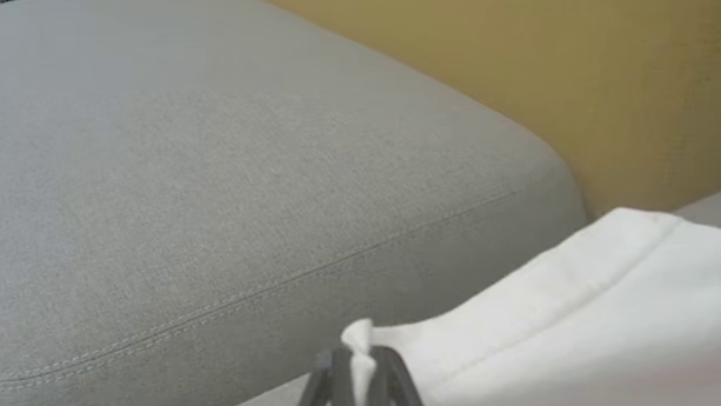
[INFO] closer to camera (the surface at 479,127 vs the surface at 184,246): The surface at 184,246.
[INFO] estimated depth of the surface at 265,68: 695 millimetres.
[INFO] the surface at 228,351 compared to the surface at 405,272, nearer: The surface at 228,351.
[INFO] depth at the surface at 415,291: 450 millimetres.
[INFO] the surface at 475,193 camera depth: 490 millimetres.
